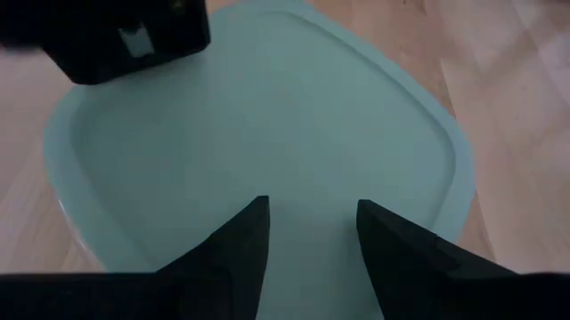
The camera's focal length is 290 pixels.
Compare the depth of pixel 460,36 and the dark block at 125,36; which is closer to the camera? The dark block at 125,36.
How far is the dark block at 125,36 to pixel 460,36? 12.3 inches.
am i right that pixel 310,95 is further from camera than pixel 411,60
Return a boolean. False
